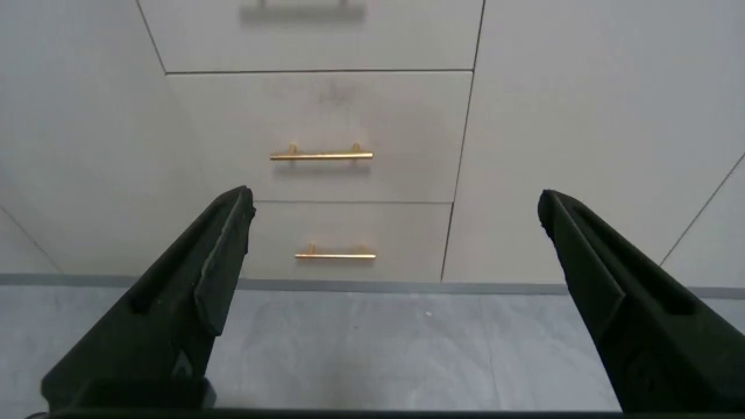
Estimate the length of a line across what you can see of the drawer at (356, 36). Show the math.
Real size ≈ 39.9 cm
Opposite edges: (153, 36), (476, 36)
Size in pixels = 476 - 153 = 323 px
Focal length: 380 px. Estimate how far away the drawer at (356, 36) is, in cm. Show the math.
Distance = focal length · real size / size in pixels = 380 · 39.9 / 323 = 46.9 cm
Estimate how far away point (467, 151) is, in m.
0.58
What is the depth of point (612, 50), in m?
0.46
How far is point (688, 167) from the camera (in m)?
0.58
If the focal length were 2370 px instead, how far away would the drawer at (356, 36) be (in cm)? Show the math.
Distance = focal length · real size / size in pixels = 2370 · 39.9 / 323 = 292.8 cm
